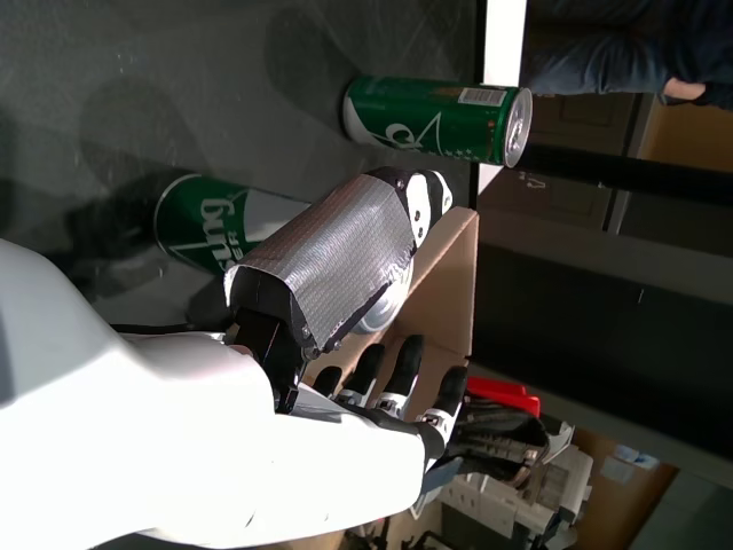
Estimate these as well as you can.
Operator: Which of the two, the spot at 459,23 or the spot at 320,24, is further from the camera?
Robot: The spot at 459,23
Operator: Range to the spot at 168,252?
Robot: Approximately 0.230 meters
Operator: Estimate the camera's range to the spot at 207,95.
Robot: Approximately 0.235 meters
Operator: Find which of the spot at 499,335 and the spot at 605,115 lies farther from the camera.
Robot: The spot at 499,335
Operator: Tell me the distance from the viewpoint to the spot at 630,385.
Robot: Approximately 2.396 meters
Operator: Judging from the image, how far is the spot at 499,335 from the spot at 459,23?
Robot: Approximately 2.470 meters
